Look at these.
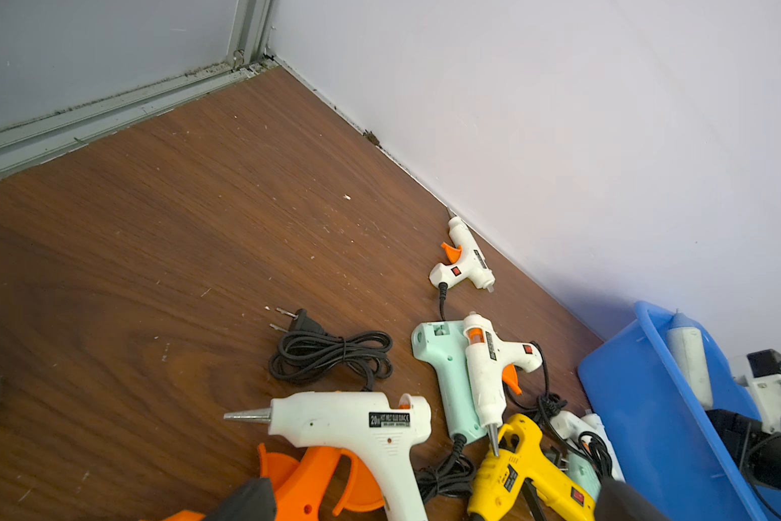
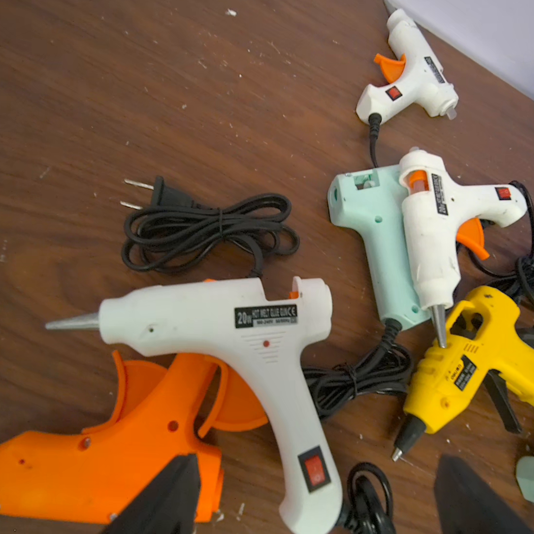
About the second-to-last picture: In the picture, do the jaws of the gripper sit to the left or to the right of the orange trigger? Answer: left
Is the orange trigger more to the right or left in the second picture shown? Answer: right
